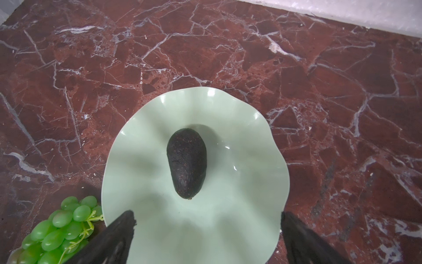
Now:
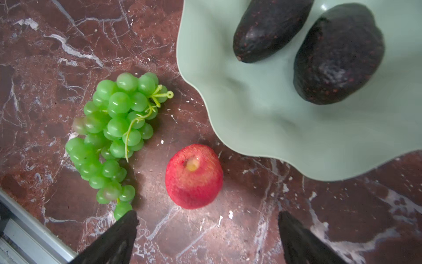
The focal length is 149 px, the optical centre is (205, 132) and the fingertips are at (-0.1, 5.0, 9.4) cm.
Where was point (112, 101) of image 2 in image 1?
[45, 243]
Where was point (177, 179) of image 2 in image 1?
out of view
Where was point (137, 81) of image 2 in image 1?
[72, 214]
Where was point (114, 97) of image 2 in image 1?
[47, 239]
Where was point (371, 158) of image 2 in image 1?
out of view
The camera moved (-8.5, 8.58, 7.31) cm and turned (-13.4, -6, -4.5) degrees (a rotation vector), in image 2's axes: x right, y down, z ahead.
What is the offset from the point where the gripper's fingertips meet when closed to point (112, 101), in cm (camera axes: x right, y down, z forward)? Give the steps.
Match in image 1: (45, 243)
Lens distortion: small, but non-square pixels can throw off triangulation
Estimated depth ≈ 13.5 cm
Right of the camera ≈ -8.4 cm
Down from the camera ≈ -2.6 cm
From the fingertips = (right, down, depth) - fingertips = (-8.4, -2.6, 13.5) - (-0.1, 5.0, 9.4) = (-8.3, -7.6, 4.1) cm
Between the fingers? no
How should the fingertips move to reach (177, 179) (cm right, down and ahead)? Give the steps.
Match in image 1: out of view, so can't triangulate
Estimated depth ≈ 13.3 cm
Right of the camera ≈ -2.5 cm
Down from the camera ≈ 3.9 cm
From the fingertips = (right, down, depth) - fingertips = (-2.5, 3.9, 13.3) - (-0.1, 5.0, 9.4) = (-2.4, -1.1, 3.9) cm
Between the fingers? no
